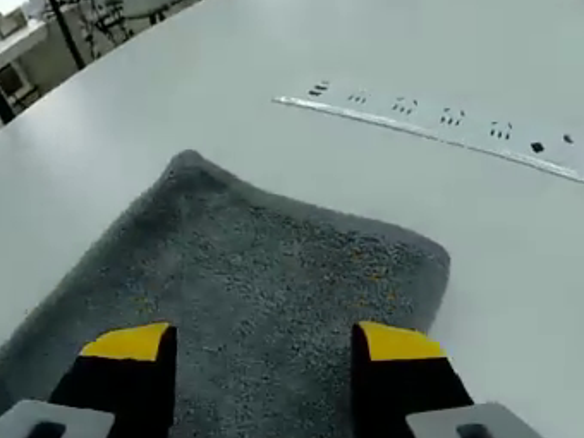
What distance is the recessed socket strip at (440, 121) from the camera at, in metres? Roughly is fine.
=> Roughly 0.26 m.
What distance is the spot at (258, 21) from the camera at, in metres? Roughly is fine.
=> Roughly 0.50 m.
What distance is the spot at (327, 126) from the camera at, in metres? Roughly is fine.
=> Roughly 0.29 m.
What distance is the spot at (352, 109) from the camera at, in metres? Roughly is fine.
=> Roughly 0.30 m.
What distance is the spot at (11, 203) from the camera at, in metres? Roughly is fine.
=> Roughly 0.31 m.
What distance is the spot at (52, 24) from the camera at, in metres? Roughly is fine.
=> Roughly 1.49 m.
